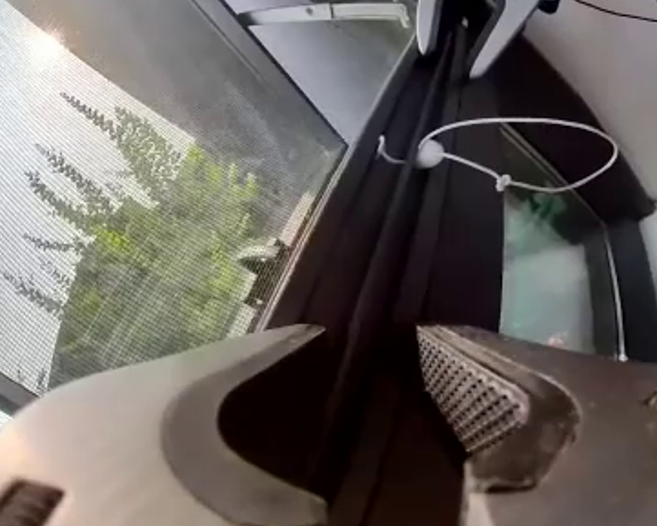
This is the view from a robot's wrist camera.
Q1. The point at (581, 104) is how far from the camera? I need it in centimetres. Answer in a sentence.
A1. The depth is 32.4 cm.

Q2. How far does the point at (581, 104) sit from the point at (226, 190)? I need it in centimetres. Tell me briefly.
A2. Straight line: 69.0 cm.

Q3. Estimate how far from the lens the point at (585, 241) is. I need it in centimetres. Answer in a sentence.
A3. Its depth is about 59.2 cm.

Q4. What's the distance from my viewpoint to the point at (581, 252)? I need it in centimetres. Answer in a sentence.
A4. The depth is 60.4 cm.

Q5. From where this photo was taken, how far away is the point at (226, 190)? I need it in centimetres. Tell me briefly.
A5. About 47.6 cm from the camera.

